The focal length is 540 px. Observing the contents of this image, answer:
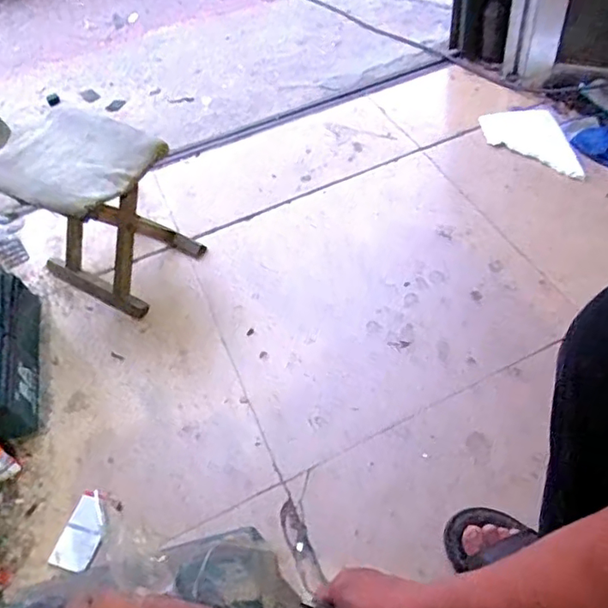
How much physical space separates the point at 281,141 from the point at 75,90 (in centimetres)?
87.3

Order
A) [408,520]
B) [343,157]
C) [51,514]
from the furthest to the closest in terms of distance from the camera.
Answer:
[343,157], [51,514], [408,520]

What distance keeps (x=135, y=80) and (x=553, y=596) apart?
1.86 meters

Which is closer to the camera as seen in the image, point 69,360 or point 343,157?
point 69,360

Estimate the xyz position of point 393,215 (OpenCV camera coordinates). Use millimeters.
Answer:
(197, -193, 1159)

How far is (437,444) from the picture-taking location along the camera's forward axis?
33.29 inches

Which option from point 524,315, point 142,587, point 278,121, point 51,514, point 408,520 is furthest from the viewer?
point 278,121

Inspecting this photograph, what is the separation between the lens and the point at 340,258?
1.10 meters

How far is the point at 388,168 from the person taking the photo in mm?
1252

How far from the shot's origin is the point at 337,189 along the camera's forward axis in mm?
1236

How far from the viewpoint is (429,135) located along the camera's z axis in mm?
1321

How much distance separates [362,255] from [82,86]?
1.27 m

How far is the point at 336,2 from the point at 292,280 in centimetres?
147.8

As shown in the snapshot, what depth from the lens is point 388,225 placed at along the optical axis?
1141 mm

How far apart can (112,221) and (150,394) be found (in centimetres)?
32.5

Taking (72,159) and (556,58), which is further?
(556,58)

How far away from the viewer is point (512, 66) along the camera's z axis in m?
1.42

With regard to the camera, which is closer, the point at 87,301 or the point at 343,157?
the point at 87,301

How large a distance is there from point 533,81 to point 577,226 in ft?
1.99

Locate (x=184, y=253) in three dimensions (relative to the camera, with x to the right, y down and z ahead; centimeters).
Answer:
(-25.0, -10.9, 117.0)

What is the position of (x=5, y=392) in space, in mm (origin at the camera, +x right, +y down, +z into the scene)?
(-474, 140, 912)

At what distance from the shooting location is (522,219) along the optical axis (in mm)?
1114

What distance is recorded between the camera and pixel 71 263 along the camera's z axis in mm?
1160
